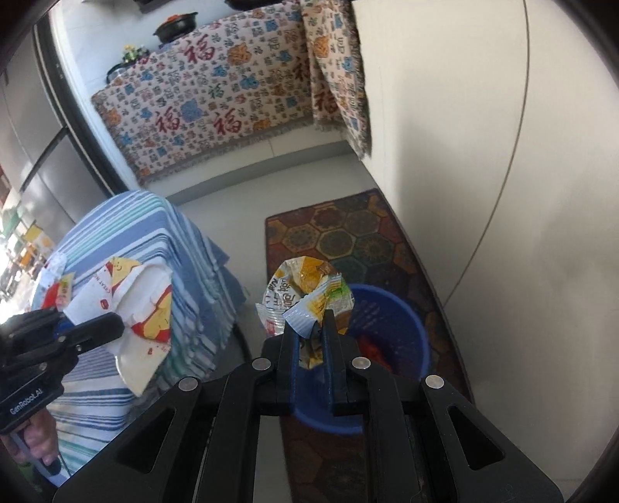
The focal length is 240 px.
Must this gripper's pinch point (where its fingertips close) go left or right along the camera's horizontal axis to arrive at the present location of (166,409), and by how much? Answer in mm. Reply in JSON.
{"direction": "left", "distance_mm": 43}

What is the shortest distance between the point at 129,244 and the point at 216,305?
235 millimetres

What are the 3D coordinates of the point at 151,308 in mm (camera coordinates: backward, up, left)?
(-129, -34, 101)

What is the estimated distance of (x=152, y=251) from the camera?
27.2 cm

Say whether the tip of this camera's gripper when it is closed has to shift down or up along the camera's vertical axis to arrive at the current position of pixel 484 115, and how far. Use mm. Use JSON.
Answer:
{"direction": "up", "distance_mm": 211}

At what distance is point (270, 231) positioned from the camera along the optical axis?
2.893 ft

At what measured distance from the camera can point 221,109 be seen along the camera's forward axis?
2.542 ft

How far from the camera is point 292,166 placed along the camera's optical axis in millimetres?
1083

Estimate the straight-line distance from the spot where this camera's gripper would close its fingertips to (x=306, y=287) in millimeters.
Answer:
20

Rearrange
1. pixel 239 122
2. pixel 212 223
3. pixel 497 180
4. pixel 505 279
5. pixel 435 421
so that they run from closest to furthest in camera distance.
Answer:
pixel 435 421 → pixel 497 180 → pixel 505 279 → pixel 239 122 → pixel 212 223

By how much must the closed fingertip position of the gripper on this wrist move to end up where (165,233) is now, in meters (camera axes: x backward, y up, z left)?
(-0.162, 0.069, 0.199)

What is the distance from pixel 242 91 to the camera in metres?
0.737

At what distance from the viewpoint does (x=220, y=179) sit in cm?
106.1

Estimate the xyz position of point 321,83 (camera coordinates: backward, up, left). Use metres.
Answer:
(-0.703, 0.628, -0.054)

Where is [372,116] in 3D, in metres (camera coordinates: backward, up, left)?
(-0.583, 0.401, -0.189)

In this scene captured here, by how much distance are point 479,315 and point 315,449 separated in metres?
0.473

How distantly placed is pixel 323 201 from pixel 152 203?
26.26 inches

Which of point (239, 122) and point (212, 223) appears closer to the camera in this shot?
point (239, 122)

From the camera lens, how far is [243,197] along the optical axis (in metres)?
1.047

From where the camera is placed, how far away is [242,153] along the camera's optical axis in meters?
0.970

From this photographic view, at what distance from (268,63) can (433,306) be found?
98.7 cm

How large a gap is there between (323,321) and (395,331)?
370 millimetres

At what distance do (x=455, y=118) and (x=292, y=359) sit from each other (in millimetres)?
371

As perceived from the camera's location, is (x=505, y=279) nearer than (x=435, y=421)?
No

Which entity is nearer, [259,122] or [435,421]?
[435,421]

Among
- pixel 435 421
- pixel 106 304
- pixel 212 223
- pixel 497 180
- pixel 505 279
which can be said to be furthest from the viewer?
pixel 212 223

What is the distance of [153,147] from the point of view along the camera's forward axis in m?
0.816
